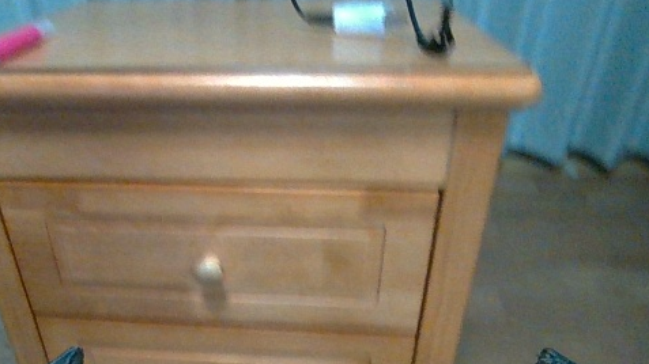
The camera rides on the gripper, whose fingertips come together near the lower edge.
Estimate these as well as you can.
Relative to the fingertips, the closer of the pink marker and the drawer at (334, 260) is the drawer.
